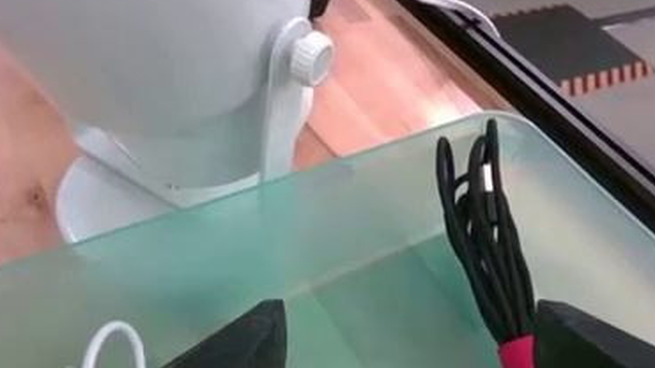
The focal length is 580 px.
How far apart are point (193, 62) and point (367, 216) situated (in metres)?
0.108

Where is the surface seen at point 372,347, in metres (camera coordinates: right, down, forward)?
(0.019, 0.069, 0.238)

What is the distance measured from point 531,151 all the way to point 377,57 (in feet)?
0.544

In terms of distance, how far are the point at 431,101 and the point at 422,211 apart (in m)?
0.117

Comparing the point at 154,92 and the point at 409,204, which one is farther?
the point at 409,204

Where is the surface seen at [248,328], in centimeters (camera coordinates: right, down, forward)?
(-1.2, 2.3, 9.0)

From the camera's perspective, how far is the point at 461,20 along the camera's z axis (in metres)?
0.409

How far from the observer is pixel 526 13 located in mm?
2119

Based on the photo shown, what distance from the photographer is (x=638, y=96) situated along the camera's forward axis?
1880 millimetres

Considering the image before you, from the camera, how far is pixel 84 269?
0.617 feet

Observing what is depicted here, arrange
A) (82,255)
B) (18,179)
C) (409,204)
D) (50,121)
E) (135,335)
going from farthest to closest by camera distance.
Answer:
1. (50,121)
2. (18,179)
3. (409,204)
4. (135,335)
5. (82,255)

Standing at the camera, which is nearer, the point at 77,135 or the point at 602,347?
the point at 602,347

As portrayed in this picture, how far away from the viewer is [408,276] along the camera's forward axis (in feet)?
0.872

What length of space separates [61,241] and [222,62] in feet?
0.439

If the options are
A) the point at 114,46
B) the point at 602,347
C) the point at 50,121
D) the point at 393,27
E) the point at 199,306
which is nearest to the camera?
the point at 602,347

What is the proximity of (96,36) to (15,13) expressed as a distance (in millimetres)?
19

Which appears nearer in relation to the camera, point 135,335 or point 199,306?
point 135,335

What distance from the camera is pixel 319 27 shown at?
41.4 cm

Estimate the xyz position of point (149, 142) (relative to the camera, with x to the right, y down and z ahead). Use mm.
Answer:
(-62, -14, 210)

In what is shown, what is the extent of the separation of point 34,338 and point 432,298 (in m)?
0.159

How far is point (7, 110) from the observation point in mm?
320

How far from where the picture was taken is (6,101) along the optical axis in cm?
32.4

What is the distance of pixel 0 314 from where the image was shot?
18.1cm
